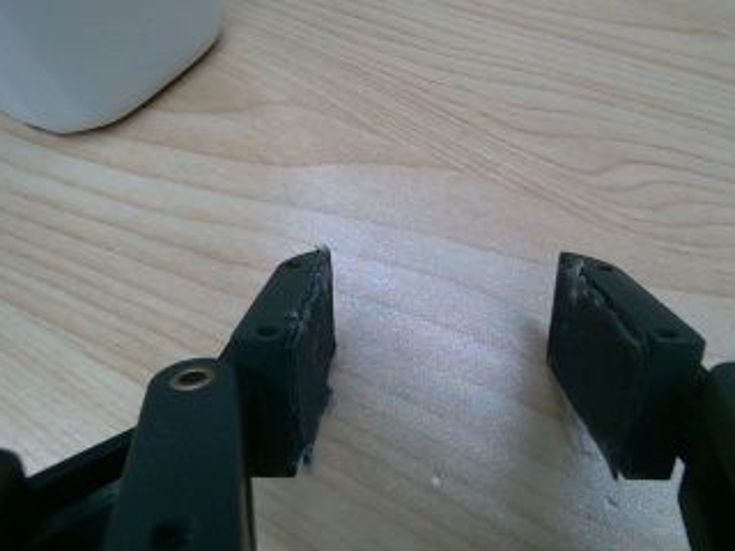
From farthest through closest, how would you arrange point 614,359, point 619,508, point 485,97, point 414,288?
1. point 485,97
2. point 414,288
3. point 619,508
4. point 614,359

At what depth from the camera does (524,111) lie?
0.143m

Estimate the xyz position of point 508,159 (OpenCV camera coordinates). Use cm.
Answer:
(3.9, -3.2, 13.4)

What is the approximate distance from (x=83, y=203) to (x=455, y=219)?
9.6cm

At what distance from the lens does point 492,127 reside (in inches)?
5.52

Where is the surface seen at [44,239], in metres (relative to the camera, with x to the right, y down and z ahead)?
(-0.079, -0.009, 0.129)

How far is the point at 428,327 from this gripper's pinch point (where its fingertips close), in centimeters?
0.6

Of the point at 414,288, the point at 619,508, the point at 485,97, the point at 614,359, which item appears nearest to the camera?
the point at 614,359

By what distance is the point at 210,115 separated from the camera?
0.147 metres

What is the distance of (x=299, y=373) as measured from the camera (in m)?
0.073

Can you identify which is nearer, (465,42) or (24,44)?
(24,44)

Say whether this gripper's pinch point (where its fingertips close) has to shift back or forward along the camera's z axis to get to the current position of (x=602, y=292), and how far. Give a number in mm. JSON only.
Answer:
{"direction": "back", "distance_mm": 35}

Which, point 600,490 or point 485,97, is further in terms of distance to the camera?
point 485,97

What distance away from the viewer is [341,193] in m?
0.131

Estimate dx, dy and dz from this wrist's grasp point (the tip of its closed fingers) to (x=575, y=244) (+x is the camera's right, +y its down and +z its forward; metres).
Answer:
(0.035, -0.014, 0.009)

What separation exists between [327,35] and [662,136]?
0.108 m

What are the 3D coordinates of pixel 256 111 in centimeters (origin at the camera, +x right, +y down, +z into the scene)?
(-3.2, -4.8, 14.8)

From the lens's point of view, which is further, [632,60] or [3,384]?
[632,60]

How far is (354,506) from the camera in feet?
0.312

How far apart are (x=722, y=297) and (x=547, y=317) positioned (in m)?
0.043

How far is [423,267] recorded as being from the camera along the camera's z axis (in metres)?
0.119

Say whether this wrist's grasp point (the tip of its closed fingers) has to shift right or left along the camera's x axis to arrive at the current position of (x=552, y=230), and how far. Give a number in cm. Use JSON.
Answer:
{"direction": "right", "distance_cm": 3.0}

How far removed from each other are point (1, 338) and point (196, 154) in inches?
2.48

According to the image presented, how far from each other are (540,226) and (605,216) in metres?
0.017

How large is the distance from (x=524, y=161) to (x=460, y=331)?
0.054 m

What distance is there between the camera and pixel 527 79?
14.9cm

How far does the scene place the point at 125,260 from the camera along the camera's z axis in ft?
0.409
